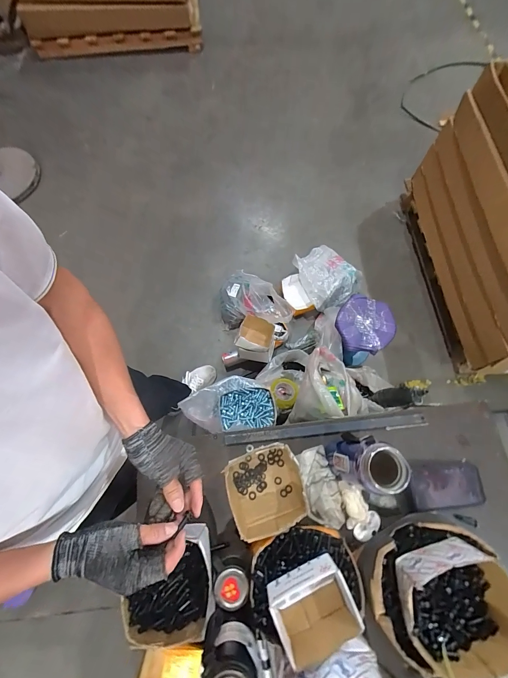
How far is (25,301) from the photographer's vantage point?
0.914 feet

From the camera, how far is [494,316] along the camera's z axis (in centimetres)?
113.8

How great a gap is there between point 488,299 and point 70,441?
1451 millimetres

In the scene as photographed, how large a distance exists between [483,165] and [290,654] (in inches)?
60.09

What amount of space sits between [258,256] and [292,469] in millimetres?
1176

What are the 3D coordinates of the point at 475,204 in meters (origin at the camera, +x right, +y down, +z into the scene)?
(0.914, -0.554, 1.213)

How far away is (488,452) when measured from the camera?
0.664 meters

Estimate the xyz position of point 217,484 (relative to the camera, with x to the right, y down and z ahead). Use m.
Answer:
(-0.076, 0.302, 0.610)

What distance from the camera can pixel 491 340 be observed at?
1150 mm

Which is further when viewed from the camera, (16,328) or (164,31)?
(164,31)

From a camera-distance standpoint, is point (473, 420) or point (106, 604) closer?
point (473, 420)

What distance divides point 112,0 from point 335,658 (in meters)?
2.781

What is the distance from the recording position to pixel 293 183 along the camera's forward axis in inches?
58.65

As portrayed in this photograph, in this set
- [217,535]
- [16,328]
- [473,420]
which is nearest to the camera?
[16,328]

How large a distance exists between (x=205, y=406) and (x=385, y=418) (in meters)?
0.583

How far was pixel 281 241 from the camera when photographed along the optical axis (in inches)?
60.46

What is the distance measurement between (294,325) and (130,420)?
1.085 meters

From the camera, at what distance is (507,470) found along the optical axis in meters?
0.650

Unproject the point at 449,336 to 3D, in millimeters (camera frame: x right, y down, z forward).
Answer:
(917, -13, 1381)

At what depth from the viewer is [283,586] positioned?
17.82 inches

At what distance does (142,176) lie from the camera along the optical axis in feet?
5.838

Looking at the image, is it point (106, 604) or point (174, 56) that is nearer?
point (106, 604)

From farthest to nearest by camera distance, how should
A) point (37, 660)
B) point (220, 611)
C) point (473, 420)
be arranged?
point (37, 660) > point (473, 420) > point (220, 611)
